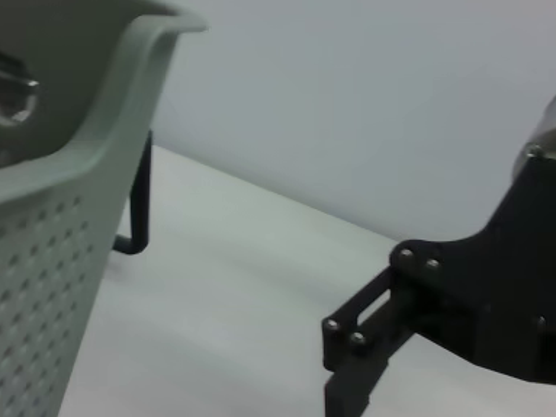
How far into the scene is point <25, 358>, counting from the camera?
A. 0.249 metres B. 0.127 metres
A. 0.249 metres
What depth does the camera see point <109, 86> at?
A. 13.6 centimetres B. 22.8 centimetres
B. 22.8 centimetres
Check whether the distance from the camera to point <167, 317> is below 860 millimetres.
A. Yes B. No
A. Yes
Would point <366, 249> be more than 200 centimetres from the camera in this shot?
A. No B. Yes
A. No
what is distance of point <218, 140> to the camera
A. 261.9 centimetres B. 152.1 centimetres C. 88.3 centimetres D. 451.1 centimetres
C. 88.3 centimetres
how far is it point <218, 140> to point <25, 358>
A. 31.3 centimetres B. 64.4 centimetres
B. 64.4 centimetres
